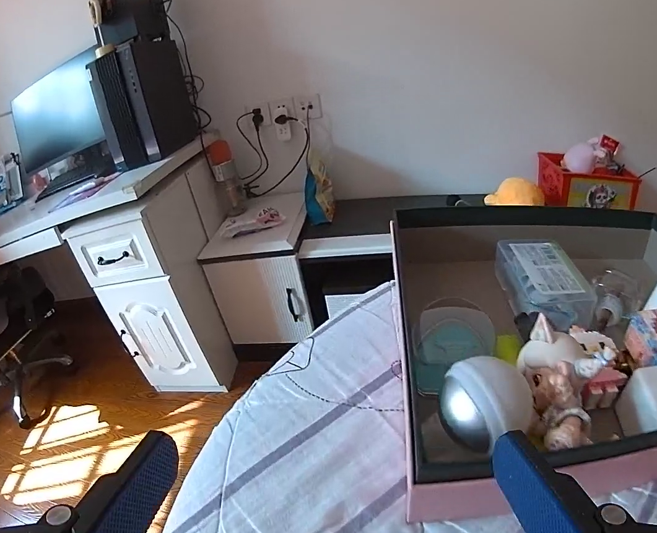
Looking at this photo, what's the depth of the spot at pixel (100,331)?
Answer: 62.8 in
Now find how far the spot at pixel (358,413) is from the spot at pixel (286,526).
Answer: 3.2 in
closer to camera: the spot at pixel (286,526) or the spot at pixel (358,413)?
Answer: the spot at pixel (286,526)
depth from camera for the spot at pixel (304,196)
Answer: 45.7 in
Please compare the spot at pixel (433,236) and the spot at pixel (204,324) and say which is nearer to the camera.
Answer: the spot at pixel (433,236)
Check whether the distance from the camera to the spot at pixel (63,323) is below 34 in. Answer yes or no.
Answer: no
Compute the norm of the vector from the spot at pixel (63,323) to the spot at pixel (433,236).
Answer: 83.4 in
